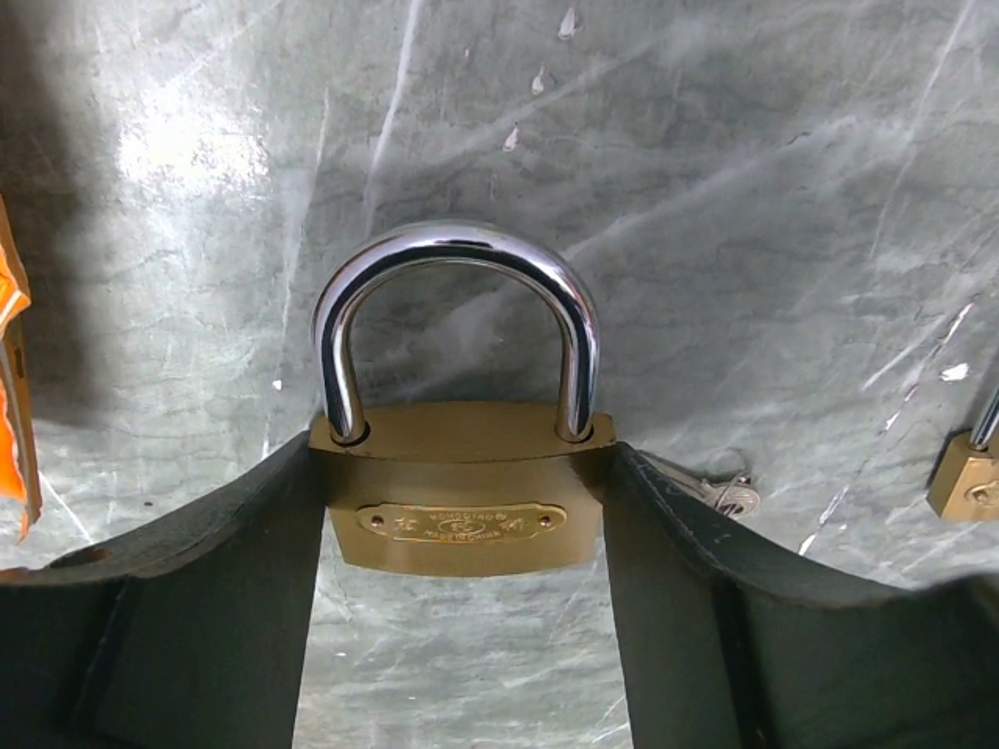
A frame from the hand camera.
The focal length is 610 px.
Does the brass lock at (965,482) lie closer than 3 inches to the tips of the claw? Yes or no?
no
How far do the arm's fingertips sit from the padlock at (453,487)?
That's about 2.0 centimetres.
